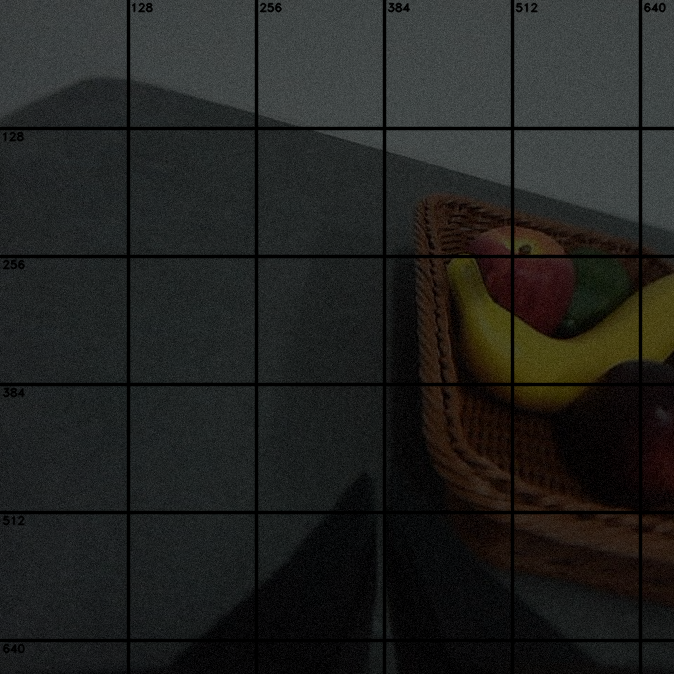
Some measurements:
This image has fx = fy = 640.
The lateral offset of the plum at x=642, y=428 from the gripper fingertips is 113 millimeters to the right.
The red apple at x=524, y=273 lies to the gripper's right.
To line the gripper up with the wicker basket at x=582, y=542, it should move 66 millimeters to the right and 69 millimeters down.
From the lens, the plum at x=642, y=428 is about 280 millimeters away.
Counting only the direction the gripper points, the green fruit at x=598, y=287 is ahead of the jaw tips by 278 millimeters.
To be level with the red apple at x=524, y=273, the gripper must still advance 230 millimeters.
